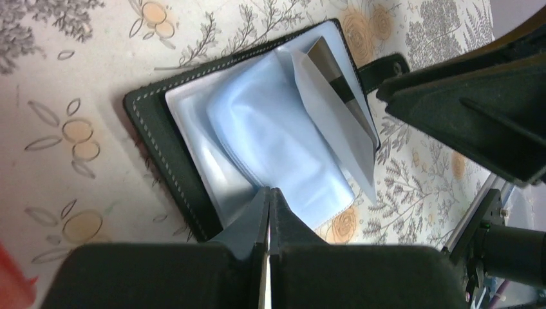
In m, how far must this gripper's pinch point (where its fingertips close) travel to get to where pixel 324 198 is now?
0.031

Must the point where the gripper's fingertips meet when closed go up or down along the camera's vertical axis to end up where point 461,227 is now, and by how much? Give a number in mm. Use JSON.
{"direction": "down", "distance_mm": 66}

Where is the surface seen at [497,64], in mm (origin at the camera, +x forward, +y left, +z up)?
(158, -129, 54)

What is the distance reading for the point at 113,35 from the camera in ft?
0.370

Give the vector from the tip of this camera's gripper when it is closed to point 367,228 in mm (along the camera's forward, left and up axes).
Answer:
(67, -75, -37)

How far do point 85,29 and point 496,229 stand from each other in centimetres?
42.6

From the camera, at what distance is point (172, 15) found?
12.7 centimetres

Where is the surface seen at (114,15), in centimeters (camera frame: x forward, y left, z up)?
(11.3, 6.6, 5.9)

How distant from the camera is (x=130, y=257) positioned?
0.032 m

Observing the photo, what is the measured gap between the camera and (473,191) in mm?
362

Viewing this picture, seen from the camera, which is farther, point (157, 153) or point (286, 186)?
point (286, 186)

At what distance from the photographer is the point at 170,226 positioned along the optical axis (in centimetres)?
12.5

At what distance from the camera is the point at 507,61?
157 mm

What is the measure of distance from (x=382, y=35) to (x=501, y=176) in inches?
5.87

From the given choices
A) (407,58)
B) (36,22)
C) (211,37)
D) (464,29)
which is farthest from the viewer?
(464,29)

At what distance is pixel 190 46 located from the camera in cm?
13.2

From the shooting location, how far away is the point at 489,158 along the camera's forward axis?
146 millimetres

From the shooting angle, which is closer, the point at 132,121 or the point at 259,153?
the point at 132,121

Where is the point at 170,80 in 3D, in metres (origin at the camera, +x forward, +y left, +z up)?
(0.119, 0.045, 0.033)

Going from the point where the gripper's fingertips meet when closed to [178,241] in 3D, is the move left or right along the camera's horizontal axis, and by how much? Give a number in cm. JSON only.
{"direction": "left", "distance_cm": 4.2}

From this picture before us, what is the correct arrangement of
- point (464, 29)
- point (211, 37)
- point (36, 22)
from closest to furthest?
point (36, 22), point (211, 37), point (464, 29)

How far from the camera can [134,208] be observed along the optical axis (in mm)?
116

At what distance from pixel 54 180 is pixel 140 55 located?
60 millimetres

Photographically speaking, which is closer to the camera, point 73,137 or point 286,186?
point 73,137

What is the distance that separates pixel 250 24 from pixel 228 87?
0.168 ft

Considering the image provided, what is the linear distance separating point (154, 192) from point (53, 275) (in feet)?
0.146
